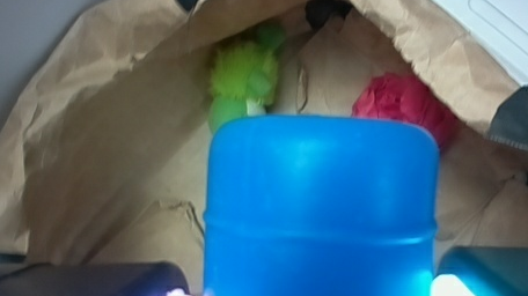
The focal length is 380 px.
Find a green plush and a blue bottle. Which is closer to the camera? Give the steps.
Green plush: at (243, 76), depth ~ 21.3 cm
Blue bottle: at (321, 222), depth ~ 5.9 cm
Depths: 5.9 < 21.3
Closer: blue bottle
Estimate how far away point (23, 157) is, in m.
0.143
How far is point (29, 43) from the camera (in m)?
0.151
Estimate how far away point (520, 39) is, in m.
0.250
